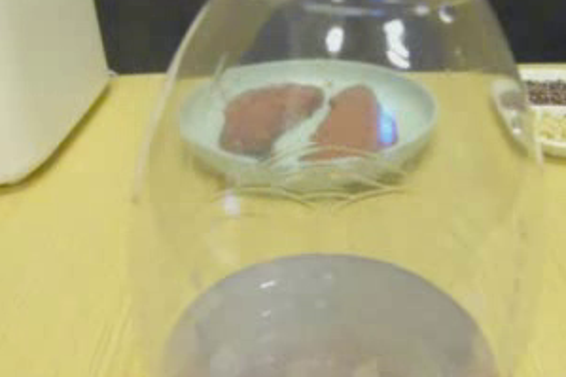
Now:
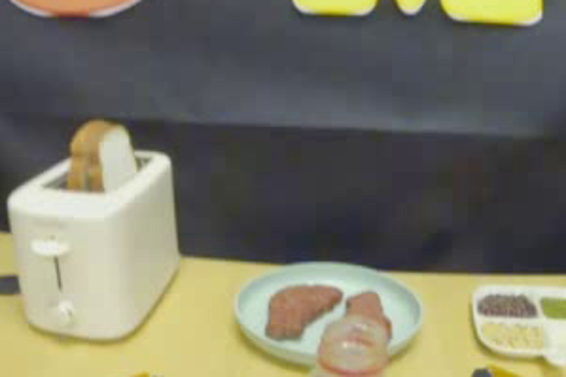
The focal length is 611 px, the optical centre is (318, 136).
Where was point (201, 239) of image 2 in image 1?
[137, 52]
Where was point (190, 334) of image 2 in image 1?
[121, 166]
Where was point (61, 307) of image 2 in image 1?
out of view
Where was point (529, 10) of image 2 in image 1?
out of view
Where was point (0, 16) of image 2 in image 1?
out of view
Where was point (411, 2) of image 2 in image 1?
out of view
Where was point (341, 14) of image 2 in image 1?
out of view
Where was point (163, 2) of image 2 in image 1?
out of view
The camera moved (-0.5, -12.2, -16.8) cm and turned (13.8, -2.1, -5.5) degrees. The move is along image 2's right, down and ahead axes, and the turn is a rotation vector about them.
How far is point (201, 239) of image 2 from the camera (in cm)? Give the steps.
Match in image 1: (137, 52)
Lens distortion: too large to triangulate
Estimated depth ≈ 83.5 cm
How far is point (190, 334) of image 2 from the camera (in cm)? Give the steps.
Match in image 1: (121, 166)
Lens distortion: too large to triangulate
Estimated depth ≈ 59.7 cm
